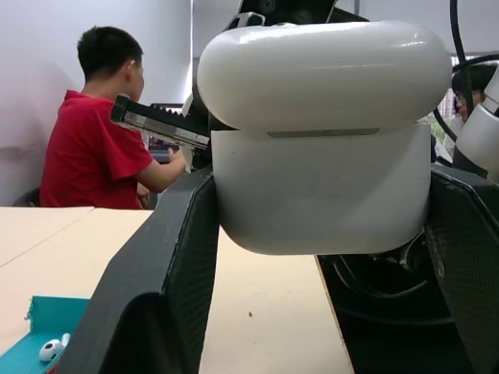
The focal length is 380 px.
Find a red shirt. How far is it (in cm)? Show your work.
Position in the image: (95, 156)
Endpoints: (47, 146), (142, 169)
Apparent size = sqrt((142 - 47)**2 + (169 - 146)**2) = 98 px
Real size ~ 25.7 cm
Distance from the camera = focal length * real size / apparent size = 380 * 25.7 / 98 = 99.7 cm
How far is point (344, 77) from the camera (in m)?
0.074
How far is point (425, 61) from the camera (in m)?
0.073
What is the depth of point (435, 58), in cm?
7.4
